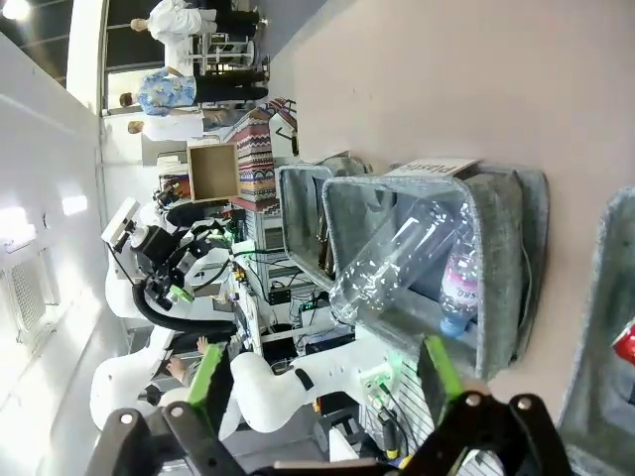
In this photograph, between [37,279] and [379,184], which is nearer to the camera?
[379,184]

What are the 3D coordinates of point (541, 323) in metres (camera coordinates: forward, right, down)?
(0.315, 0.234, 0.082)

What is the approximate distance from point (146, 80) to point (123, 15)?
7.808 ft

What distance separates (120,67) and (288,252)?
587.8 centimetres

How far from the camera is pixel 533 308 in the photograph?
316mm

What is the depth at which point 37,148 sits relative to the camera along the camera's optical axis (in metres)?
2.63

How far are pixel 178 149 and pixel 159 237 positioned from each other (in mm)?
5770

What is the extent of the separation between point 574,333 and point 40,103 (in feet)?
13.46

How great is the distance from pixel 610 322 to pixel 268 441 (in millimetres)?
3981

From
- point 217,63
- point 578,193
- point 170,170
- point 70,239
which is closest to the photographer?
point 578,193

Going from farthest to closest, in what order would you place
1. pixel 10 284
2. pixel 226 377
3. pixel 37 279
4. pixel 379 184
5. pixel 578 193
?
pixel 37 279
pixel 10 284
pixel 379 184
pixel 578 193
pixel 226 377

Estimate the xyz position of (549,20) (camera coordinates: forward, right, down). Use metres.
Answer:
(0.236, 0.220, -0.214)

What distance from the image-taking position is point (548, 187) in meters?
0.29

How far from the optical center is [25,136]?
233.8cm

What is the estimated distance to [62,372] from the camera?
2.51 m

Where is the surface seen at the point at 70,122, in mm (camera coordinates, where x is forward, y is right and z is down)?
(3598, -3164, -1574)

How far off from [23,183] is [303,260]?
3.03 meters

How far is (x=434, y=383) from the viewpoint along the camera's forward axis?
0.13m

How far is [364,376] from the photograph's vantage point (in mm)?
838

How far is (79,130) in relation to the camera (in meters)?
3.98

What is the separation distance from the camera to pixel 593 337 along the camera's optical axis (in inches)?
8.01

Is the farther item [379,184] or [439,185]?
[379,184]

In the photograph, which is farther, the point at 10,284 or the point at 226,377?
the point at 10,284
